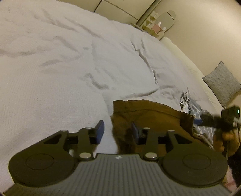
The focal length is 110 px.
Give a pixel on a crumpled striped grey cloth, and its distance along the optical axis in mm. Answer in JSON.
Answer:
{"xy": [189, 104], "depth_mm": 481}

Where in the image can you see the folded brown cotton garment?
(150, 117)

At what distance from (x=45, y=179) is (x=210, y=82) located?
138.6 centimetres

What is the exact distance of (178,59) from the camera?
1065 millimetres

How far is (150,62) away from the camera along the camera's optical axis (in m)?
0.589

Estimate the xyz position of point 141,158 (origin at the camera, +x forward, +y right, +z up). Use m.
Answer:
(0.060, 0.013, -0.037)

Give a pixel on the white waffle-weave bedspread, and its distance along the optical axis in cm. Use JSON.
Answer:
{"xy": [60, 72], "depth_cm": 19.9}

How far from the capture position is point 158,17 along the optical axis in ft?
5.390

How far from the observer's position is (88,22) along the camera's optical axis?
479 mm

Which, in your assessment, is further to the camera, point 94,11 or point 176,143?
point 94,11

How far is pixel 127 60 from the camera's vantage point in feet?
1.426

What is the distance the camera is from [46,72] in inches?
6.98

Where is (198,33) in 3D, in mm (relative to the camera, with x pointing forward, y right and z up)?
(1137, 1136, 926)

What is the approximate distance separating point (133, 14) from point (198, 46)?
132.9cm

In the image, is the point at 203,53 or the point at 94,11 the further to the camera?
the point at 94,11

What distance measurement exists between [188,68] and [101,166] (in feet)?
4.555

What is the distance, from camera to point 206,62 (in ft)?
3.561

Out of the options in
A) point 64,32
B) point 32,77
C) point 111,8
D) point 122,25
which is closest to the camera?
point 32,77

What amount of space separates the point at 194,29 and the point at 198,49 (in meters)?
0.368

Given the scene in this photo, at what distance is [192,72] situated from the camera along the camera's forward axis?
107.9cm
